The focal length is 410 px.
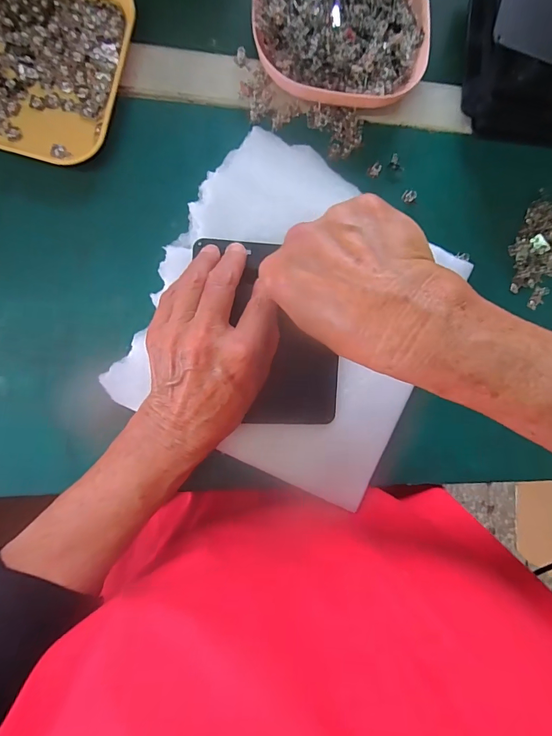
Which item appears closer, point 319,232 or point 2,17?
point 319,232

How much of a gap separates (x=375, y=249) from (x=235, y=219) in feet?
0.492

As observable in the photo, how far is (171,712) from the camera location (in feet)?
0.599

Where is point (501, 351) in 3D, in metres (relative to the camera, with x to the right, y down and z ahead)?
(0.103, -0.008, 0.180)

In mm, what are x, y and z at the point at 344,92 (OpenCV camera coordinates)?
(55, -217, 311)

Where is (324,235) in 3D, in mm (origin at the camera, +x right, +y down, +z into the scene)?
(26, -68, 207)

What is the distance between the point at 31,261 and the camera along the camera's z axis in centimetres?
31.1

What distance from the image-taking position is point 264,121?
319 millimetres

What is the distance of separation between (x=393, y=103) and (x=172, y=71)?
0.175m

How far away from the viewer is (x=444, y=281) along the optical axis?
0.628 feet

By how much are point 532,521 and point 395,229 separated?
1.169m

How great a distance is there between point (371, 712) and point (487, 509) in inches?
44.45

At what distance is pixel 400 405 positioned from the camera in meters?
0.328

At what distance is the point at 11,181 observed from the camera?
30.5 cm

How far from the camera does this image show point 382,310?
0.192 metres

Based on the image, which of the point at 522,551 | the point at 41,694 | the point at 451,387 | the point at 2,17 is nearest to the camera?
the point at 451,387

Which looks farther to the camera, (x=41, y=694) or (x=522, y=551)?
(x=522, y=551)

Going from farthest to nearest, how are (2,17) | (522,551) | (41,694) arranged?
1. (522,551)
2. (2,17)
3. (41,694)

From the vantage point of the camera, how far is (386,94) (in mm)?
314

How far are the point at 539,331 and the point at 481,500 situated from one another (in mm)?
1105

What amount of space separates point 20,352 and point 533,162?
0.449 metres

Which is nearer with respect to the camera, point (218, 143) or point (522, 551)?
point (218, 143)

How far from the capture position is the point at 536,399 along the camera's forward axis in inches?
7.02
